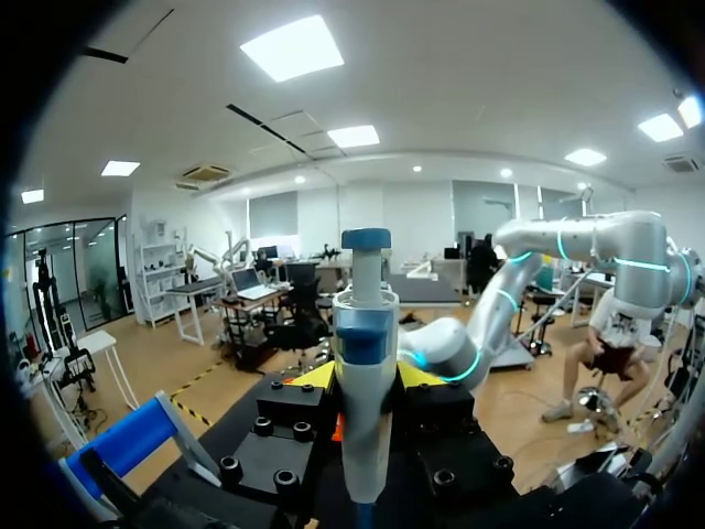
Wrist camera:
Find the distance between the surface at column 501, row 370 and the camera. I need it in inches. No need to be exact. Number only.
72
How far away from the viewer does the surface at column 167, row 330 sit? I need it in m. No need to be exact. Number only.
2.84
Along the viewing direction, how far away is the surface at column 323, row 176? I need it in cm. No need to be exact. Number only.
436
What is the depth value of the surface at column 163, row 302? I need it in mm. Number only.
3218
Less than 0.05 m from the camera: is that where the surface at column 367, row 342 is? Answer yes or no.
No.
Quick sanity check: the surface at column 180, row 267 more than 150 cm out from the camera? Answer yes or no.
Yes.
